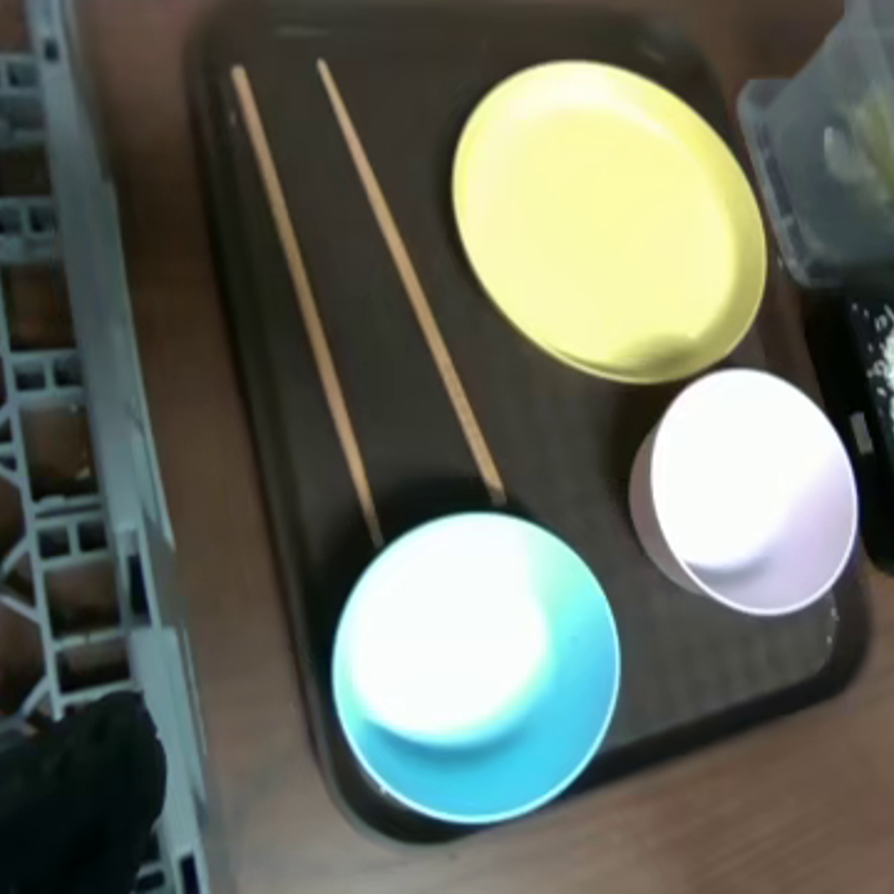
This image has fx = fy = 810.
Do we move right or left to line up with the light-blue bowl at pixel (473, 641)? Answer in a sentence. The light-blue bowl at pixel (473, 641) is positioned to the gripper's left.
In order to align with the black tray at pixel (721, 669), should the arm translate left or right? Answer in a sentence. To center on the black tray at pixel (721, 669), the arm must translate right.
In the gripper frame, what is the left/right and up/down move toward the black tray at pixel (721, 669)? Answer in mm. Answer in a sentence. In the end effector's frame, pointing the fingers straight at the black tray at pixel (721, 669) calls for a shift of 97 mm right and 212 mm down.
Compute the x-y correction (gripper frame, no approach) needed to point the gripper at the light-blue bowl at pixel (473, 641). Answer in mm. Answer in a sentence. The sideways and vertical offset from the gripper's axis to the light-blue bowl at pixel (473, 641) is 27 mm left and 169 mm down.
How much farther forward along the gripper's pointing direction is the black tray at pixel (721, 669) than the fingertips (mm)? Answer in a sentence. The remaining forward travel before the fingers are even with the black tray at pixel (721, 669) is 251 mm.
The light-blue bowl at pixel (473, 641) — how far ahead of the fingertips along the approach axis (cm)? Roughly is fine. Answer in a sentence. The axial distance from the jaws to the light-blue bowl at pixel (473, 641) is 22 cm.
